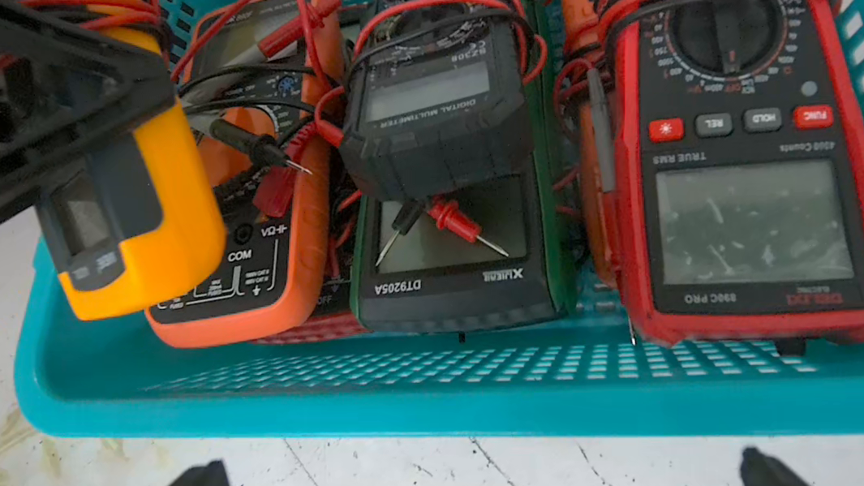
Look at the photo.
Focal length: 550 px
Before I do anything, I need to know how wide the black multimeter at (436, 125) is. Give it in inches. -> approx. 2.5 in
